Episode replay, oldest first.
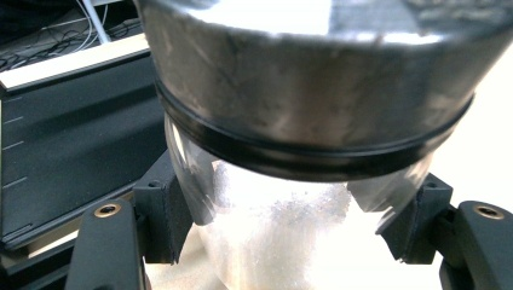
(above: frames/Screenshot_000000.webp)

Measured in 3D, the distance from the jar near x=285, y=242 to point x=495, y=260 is 4 cm.
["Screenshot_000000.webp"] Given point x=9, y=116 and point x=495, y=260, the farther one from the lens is point x=9, y=116.
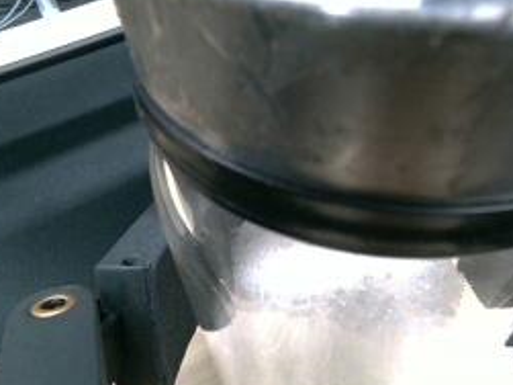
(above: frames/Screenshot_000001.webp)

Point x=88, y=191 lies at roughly 22 cm from the camera.
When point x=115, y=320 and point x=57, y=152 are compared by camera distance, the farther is point x=57, y=152.
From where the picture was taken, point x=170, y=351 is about 8 cm away.
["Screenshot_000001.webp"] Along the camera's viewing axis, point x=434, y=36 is 4 cm out.
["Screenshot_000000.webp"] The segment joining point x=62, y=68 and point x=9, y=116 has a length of 13 cm.
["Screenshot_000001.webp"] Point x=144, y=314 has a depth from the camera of 8 cm.
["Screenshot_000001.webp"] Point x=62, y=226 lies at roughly 21 cm from the camera.
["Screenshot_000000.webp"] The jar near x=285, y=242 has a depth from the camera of 7 cm.
